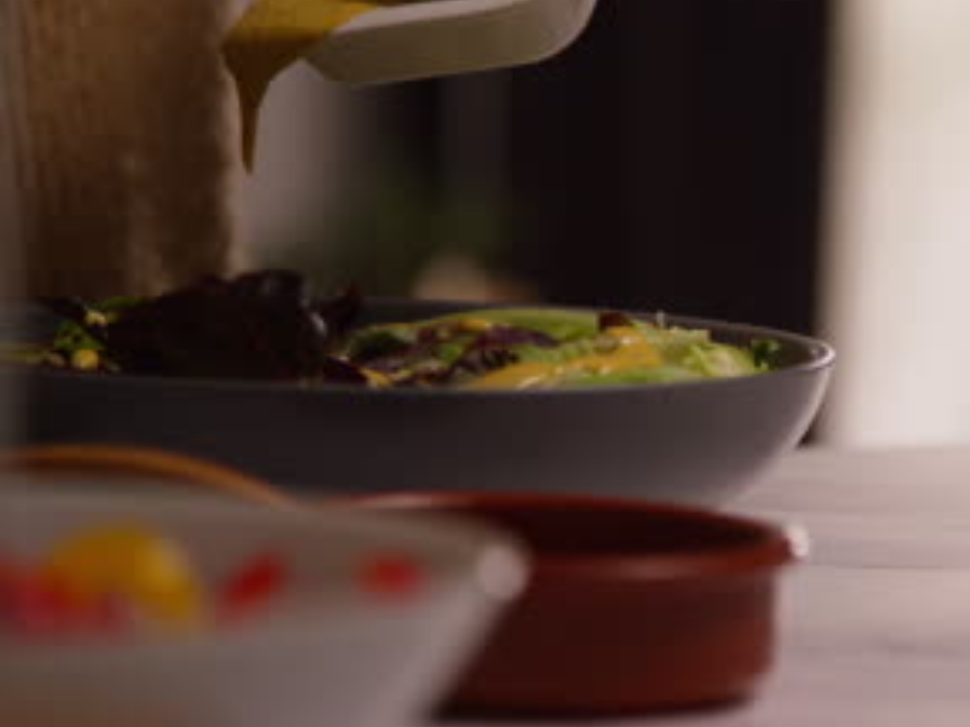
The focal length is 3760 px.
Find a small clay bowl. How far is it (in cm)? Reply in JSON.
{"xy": [621, 604], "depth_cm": 87.9}
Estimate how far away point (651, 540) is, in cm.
93.5
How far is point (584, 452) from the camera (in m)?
1.028
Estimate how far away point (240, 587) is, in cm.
78.2
